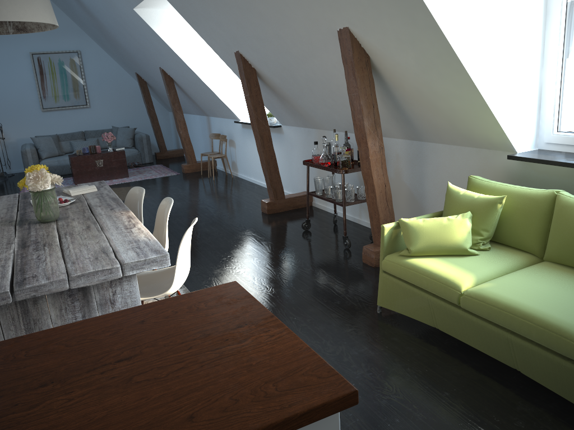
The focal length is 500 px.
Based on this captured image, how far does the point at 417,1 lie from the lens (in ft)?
9.21

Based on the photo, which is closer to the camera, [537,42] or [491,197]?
[491,197]

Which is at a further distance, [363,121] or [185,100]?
[185,100]

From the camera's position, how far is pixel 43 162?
9.64 metres

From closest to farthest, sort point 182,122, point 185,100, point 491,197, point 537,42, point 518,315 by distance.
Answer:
point 518,315 < point 491,197 < point 537,42 < point 182,122 < point 185,100

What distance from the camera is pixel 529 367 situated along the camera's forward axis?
7.80 ft

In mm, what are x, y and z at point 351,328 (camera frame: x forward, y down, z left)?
(3141, 721, -409)

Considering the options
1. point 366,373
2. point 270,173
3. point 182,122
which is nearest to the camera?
point 366,373

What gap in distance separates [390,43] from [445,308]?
1.77m

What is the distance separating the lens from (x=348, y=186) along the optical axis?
15.7ft

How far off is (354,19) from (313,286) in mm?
1945

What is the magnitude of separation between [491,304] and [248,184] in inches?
217

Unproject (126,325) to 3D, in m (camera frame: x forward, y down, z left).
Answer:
(1.42, 0.32, 0.46)

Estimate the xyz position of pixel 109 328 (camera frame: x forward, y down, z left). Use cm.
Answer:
(140, 32, 50)

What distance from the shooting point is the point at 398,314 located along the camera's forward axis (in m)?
3.27

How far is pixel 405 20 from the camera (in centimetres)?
302

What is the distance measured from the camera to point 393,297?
3182 millimetres

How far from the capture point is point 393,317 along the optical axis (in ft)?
10.7

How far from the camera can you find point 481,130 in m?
3.45

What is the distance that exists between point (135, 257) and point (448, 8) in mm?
2217

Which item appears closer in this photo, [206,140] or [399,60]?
[399,60]

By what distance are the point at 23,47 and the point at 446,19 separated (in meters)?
9.88

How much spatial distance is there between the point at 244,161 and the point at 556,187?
17.7 feet
